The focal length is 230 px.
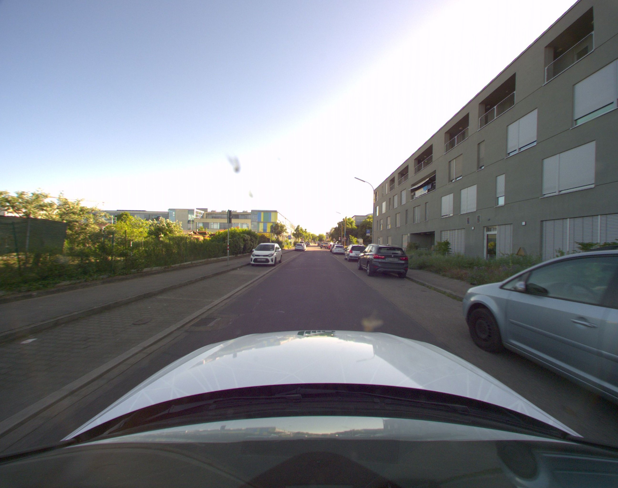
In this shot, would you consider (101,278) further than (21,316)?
Yes

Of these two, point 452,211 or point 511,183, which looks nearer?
point 511,183

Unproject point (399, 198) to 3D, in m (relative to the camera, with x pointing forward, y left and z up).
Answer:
(40.84, -15.25, 7.76)

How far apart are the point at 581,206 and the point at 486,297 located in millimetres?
15438

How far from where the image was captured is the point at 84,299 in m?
5.33

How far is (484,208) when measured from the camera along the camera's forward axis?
66.0 feet

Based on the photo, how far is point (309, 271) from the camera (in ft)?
42.2

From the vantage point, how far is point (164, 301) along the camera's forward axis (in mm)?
5948

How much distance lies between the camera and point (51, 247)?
228 inches

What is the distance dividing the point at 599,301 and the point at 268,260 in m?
13.6

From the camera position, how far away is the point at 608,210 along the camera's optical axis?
37.7 ft

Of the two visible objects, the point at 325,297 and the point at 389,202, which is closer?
the point at 325,297

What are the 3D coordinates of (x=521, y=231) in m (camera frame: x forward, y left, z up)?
(16.41, -14.74, 0.79)

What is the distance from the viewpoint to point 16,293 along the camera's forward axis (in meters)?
5.13

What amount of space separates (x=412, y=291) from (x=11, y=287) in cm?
1040

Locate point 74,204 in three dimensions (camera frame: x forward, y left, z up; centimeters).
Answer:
(855, 885, 140)

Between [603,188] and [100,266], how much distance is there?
22.2m

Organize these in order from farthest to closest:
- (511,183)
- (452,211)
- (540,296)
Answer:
1. (452,211)
2. (511,183)
3. (540,296)

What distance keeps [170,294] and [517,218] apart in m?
21.6

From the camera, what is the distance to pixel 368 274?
11.3m

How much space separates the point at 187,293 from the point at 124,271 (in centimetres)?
311

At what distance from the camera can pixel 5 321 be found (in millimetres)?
3823

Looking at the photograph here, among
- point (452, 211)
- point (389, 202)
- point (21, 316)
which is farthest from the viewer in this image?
point (389, 202)
